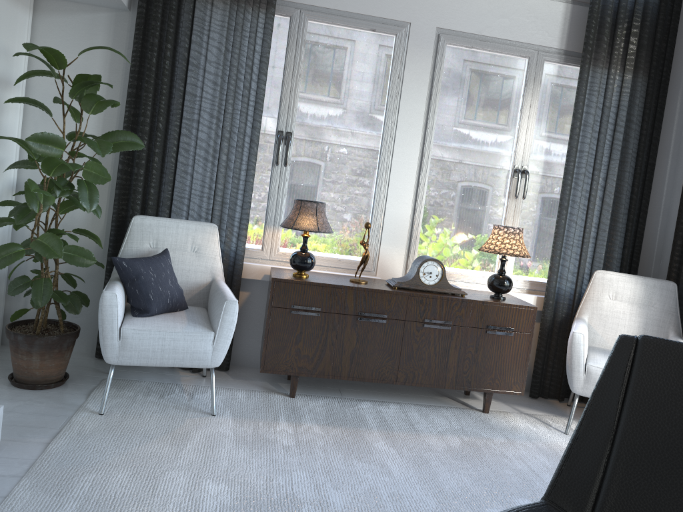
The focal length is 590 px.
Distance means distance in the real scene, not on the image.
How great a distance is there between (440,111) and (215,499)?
2422mm

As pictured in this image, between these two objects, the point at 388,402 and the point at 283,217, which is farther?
the point at 283,217

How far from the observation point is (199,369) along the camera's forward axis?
10.5 feet

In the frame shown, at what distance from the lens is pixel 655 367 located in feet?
4.54

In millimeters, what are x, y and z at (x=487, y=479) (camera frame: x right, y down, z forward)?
(584, 989, 2369)

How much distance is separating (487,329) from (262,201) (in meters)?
1.42

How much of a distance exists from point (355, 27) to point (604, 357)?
2242 mm

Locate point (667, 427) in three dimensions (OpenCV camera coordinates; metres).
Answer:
(0.73, 0.44, 1.32)

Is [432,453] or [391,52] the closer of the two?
[432,453]

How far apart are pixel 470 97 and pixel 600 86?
0.75 meters

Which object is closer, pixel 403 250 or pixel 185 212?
pixel 185 212

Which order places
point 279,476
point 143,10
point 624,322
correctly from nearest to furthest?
1. point 279,476
2. point 143,10
3. point 624,322

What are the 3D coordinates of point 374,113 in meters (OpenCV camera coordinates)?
(0.19, -0.69, 3.43)

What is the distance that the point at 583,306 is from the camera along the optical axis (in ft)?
11.3

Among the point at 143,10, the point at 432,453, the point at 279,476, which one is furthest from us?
the point at 143,10

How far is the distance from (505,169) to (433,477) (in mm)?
1928

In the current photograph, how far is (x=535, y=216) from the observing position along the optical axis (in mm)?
3605

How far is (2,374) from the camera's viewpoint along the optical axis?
2821 millimetres

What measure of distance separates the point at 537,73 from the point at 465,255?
1164 millimetres

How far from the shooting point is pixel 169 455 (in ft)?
7.29

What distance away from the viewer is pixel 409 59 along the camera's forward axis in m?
3.40

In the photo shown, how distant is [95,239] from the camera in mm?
2872

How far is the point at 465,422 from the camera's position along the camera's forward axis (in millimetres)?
2988
